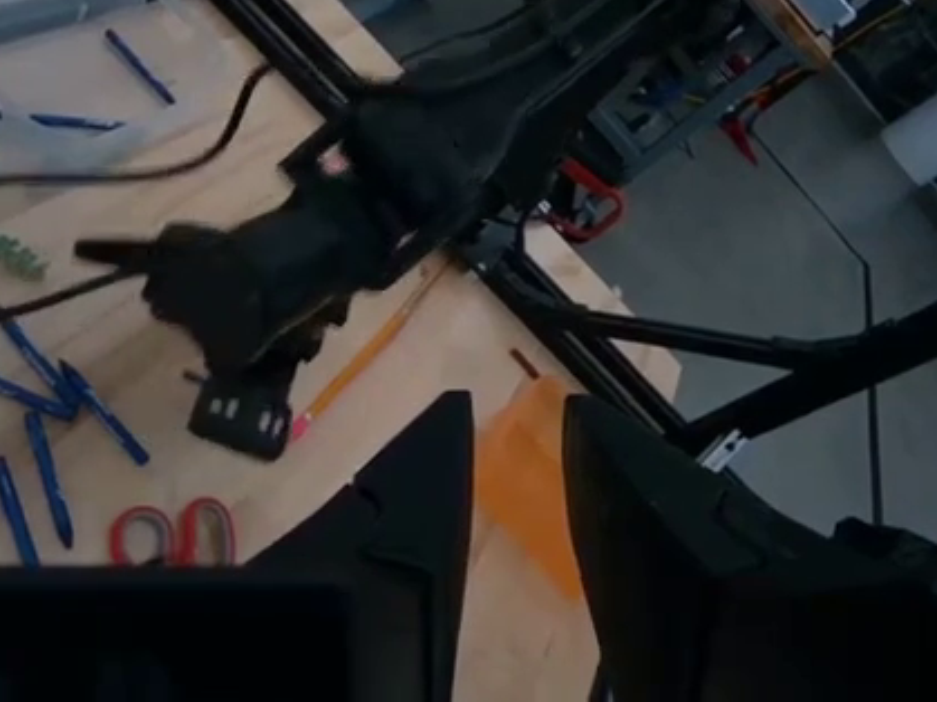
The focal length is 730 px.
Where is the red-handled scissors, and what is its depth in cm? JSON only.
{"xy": [202, 515], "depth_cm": 48.8}
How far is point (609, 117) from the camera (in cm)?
260.3
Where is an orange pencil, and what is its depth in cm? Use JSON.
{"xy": [392, 329], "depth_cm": 68.5}
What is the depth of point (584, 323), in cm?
78.4
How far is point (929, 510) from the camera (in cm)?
349.4
